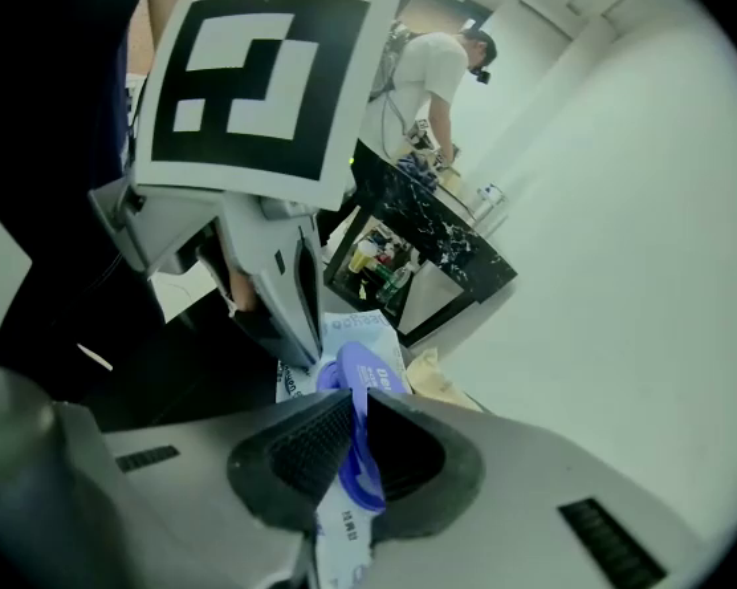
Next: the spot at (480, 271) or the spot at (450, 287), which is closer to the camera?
The spot at (480, 271)
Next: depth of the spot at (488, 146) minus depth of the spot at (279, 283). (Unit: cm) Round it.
95 centimetres
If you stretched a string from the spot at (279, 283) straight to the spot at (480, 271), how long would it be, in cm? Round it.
58 centimetres
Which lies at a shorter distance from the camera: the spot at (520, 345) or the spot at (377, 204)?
The spot at (520, 345)
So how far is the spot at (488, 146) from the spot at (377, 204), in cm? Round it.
120 centimetres
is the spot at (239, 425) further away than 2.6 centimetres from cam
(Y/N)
Y
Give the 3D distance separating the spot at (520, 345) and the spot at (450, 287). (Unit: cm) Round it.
50 centimetres
